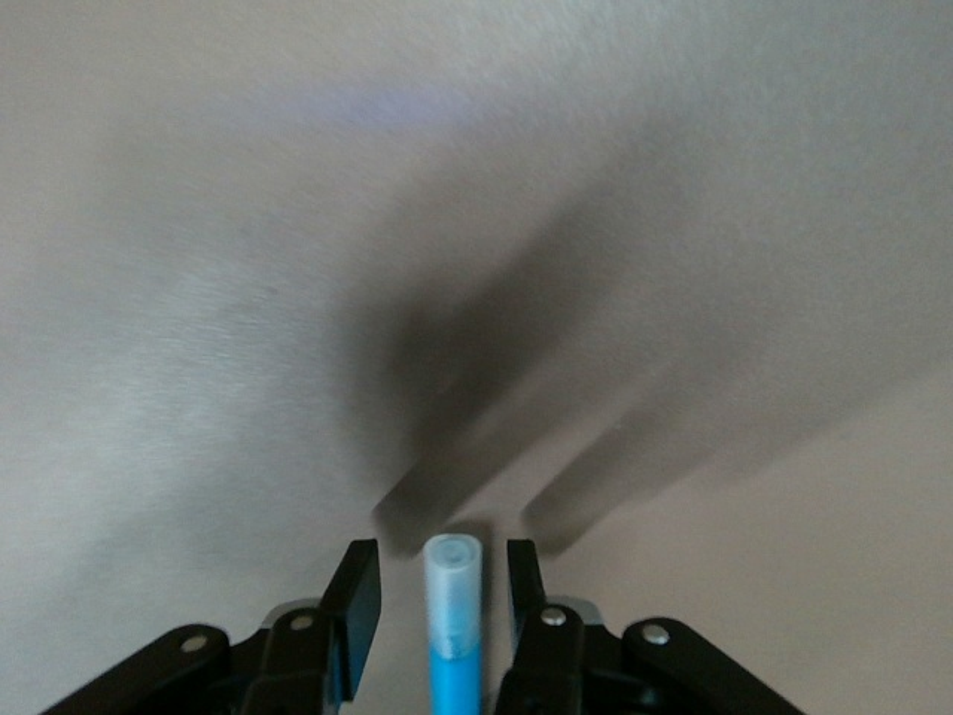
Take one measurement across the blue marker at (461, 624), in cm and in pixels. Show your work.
Physical size ≈ 1.5 cm
Edge pixels: (428, 624), (481, 624)
Size in pixels = 481 - 428 = 53 px
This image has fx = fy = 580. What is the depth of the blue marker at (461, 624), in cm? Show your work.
Distance from the camera = focal length · physical size / size in pixels = 580 · 1.5 / 53 = 16.4 cm
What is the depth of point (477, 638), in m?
0.16
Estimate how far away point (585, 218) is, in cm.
12.8
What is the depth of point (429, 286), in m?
0.14
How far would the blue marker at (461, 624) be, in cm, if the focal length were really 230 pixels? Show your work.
Distance from the camera = focal length · physical size / size in pixels = 230 · 1.5 / 53 = 6.5 cm
